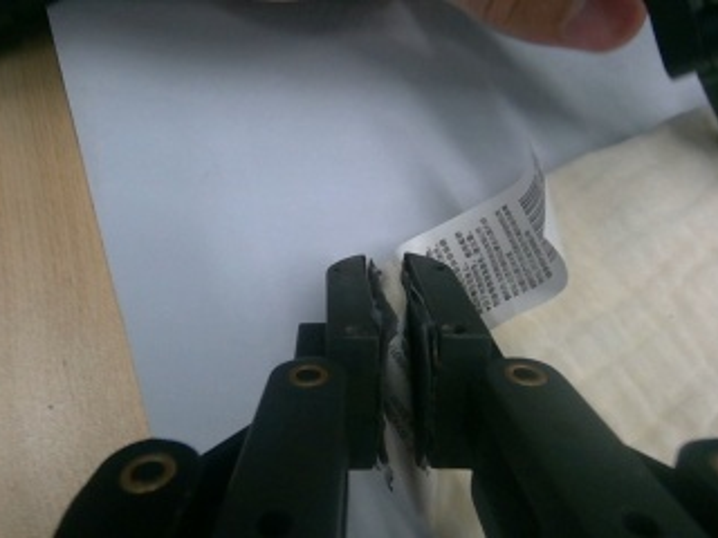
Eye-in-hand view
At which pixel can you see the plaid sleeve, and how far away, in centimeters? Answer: I can't tell, because I don't see any plaid sleeve.
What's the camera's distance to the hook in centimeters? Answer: I don't see the hook anywhere in the frame.
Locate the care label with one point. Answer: column 494, row 254
